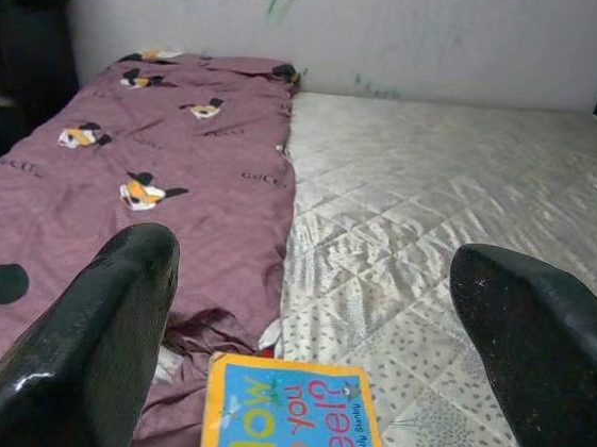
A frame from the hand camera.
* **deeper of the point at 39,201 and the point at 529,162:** point at 529,162
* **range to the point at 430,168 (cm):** 105.4
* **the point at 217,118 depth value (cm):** 111.6
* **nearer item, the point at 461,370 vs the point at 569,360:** point at 569,360
